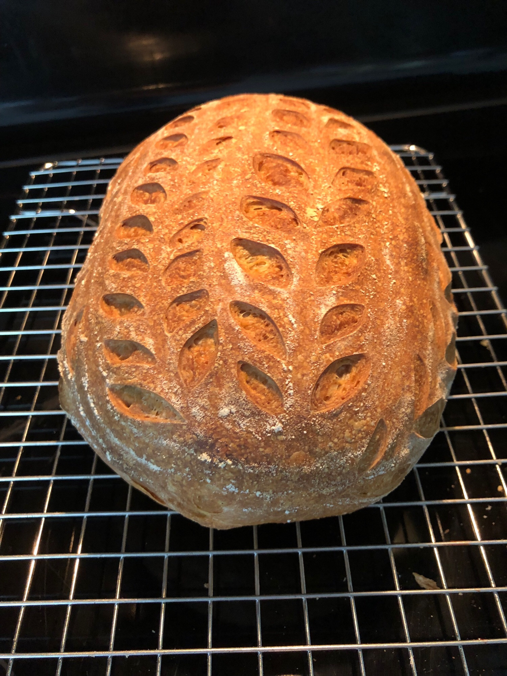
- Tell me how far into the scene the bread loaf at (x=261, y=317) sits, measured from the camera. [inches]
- 11.4 in.
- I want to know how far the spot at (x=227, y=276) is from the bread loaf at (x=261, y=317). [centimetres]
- Estimated: 2.4 cm.
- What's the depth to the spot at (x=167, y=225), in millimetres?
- The depth is 318 mm.
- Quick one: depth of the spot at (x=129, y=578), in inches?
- Looks like 12.8 in.
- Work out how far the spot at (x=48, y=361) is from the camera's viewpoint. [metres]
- Around 0.405 m.
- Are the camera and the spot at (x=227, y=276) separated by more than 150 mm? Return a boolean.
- True
